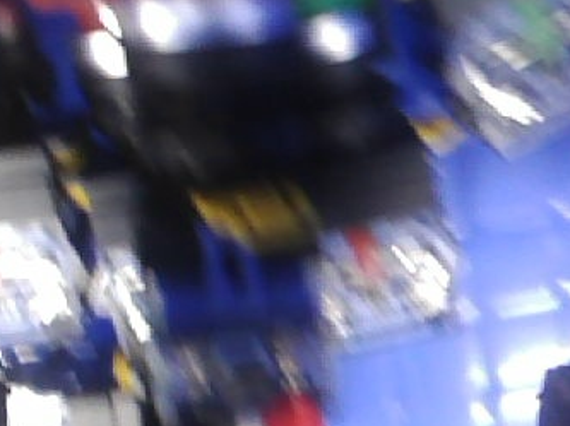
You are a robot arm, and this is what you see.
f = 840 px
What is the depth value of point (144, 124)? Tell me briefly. About 6 in.
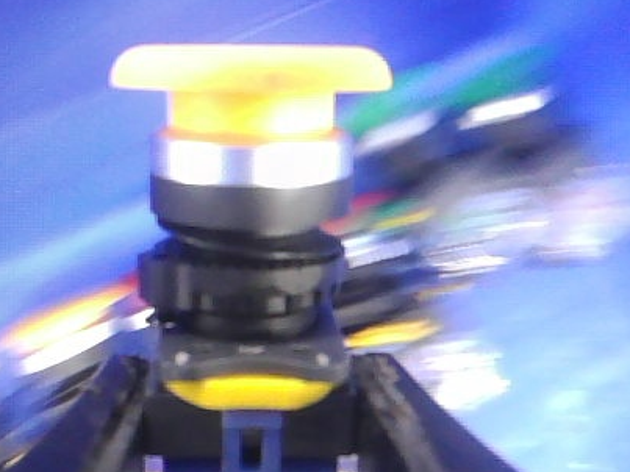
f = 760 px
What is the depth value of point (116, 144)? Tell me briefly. About 11 in.
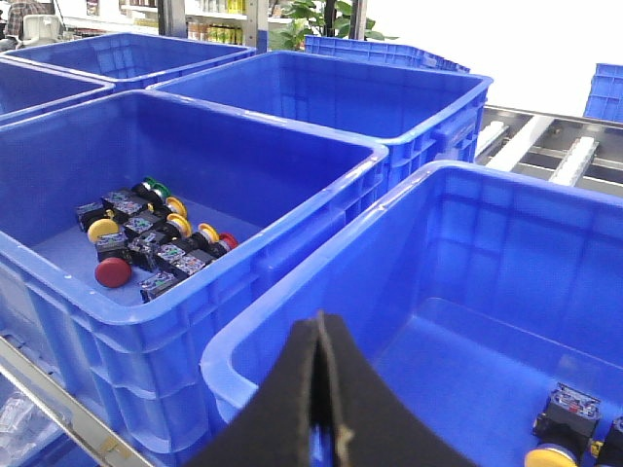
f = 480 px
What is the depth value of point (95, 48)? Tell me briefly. About 42 in.
